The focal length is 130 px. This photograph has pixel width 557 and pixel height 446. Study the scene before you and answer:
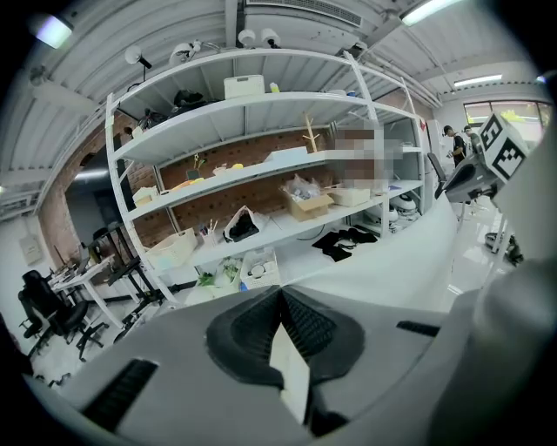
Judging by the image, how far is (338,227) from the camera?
1548 millimetres

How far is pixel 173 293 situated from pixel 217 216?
1164 millimetres

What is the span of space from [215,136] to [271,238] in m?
0.97

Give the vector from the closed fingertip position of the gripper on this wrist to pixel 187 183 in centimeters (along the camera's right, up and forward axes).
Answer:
(-51.5, 27.1, 51.5)

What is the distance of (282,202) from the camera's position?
1.44 m

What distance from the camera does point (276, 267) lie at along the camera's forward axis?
0.88 m

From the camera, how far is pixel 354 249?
3.553 feet

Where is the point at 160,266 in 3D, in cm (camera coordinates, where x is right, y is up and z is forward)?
(-72.0, -26.4, 61.5)

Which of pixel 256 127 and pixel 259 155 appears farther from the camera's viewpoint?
pixel 259 155

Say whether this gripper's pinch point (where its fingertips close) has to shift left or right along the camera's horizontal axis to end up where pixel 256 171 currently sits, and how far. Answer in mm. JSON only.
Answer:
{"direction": "left", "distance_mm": 134}

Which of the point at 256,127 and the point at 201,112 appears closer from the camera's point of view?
the point at 201,112

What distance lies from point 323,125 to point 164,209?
196.5 centimetres

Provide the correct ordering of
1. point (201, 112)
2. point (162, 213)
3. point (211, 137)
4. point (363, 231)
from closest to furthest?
point (201, 112) < point (211, 137) < point (162, 213) < point (363, 231)

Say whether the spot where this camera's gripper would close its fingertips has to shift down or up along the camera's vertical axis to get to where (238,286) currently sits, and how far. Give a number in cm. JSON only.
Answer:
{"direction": "down", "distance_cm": 43.0}

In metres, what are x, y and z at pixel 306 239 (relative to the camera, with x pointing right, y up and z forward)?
(0.316, -0.199, 1.479)

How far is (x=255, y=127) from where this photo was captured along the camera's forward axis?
1.00m

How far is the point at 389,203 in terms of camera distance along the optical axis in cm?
136.0

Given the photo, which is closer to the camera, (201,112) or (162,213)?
(201,112)

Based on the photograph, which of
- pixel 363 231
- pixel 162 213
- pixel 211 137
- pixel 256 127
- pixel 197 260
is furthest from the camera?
pixel 363 231

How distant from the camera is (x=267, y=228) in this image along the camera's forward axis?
3.039ft

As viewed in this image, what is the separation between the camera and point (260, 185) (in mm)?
1333

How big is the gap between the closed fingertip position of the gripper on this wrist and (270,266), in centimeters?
89.1

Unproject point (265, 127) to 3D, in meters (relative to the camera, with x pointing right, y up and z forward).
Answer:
(-0.131, 0.877, 1.054)

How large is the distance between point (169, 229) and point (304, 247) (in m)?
1.48

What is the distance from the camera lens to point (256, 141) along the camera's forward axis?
119.9cm

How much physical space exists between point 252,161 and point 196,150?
56.3cm

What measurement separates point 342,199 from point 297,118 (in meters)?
0.81
